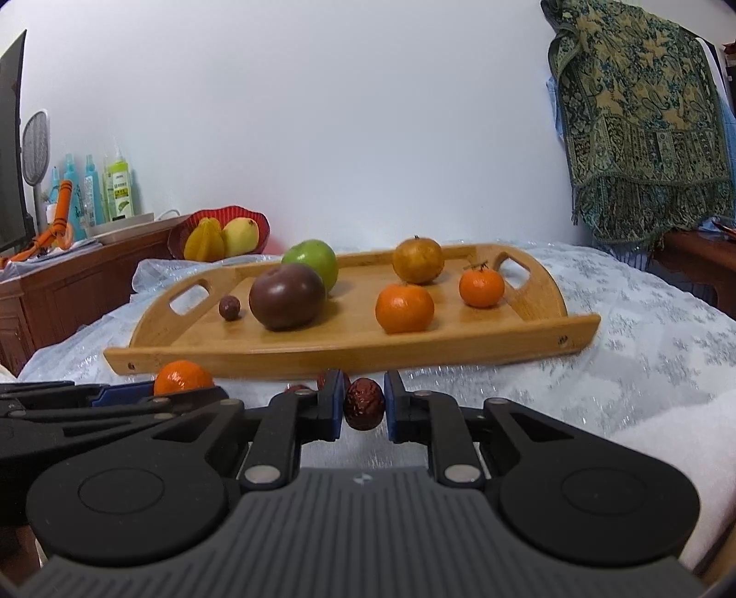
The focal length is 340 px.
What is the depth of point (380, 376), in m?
0.21
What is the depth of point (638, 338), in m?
0.21
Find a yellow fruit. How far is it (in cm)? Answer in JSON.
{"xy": [205, 245], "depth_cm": 57.6}
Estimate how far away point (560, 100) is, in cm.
60.0
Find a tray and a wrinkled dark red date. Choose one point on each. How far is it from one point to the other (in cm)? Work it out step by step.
Tray: at (530, 324), depth: about 20.4 cm
Wrinkled dark red date: at (364, 407), depth: about 12.2 cm
Gap in the image plane: about 11.0 cm
Depth gap = 20.4 - 12.2 = 8.2 cm
Distance = sqrt(gap in the image plane^2 + depth gap^2) = sqrt(11.0^2 + 8.2^2) = 13.7 cm
